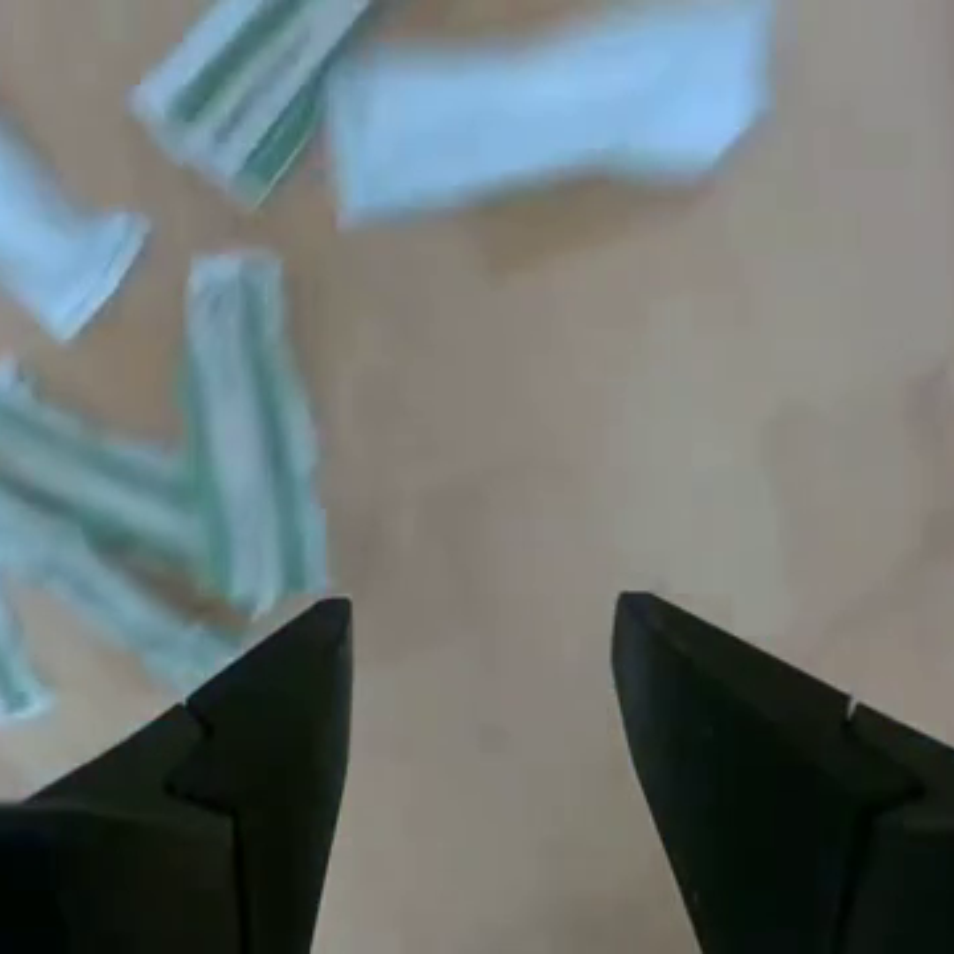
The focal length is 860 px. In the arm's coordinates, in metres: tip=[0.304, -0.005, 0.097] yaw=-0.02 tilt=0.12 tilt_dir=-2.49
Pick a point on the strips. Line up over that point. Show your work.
Strips: at (91, 518)
Going straight down, the gripper lands at: (484, 384)
Error right in the picture ≈ -0.099 m
Error up in the picture ≈ -0.038 m
Picture right, in the arm's axes = (cos(yaw), sin(yaw)) = (cos(-0.02), sin(-0.02)) = (1.000, -0.020)
Picture up, in the arm's axes = (-sin(yaw), cos(yaw)) = (0.020, 1.000)
Move = error right × picture right + error up × picture up = -0.099 × (1.000, -0.020) + (-0.038) × (0.020, 1.000) = (-0.100, -0.036) m
Target = tip + move = (0.304, -0.005) + (-0.100, -0.036) = (0.204, -0.041) m
Length of the move = √((-0.100)² + (-0.036)²) = 0.106 m
Lined up before moving (within 0.02 m)? 0.106 ≥ 0.02, so no
